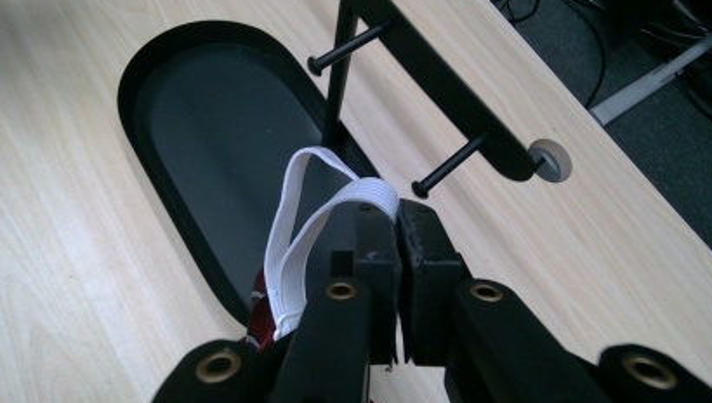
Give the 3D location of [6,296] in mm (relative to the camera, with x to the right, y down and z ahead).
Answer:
(-251, 68, 266)

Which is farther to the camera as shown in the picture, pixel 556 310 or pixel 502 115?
pixel 502 115

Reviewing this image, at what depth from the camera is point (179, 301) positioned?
0.284 meters

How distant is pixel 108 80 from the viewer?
33.3 cm

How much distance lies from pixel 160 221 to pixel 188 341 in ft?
0.317

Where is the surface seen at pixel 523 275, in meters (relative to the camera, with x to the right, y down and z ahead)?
(0.149, 0.066, 0.335)

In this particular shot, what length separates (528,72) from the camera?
41.6 cm

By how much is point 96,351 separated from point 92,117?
193 mm

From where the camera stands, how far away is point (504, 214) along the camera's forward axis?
35.1cm

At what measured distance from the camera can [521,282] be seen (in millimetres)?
333

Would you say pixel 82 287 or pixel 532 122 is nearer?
pixel 82 287

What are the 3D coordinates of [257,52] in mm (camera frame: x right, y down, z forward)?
(-94, -142, 359)

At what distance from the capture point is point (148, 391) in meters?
0.262

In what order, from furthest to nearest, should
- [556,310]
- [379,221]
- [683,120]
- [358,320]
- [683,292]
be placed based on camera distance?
[683,120] > [683,292] > [556,310] > [379,221] > [358,320]

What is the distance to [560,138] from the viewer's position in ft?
1.289

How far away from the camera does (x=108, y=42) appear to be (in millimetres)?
345

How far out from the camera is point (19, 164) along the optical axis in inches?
11.72

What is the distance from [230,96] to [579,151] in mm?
352

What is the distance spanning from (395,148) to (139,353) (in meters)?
0.265

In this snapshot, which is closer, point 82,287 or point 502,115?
point 82,287

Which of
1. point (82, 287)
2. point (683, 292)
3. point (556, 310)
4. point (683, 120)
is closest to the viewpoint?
point (82, 287)

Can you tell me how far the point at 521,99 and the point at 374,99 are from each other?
0.161m

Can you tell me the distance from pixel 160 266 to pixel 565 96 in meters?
0.433
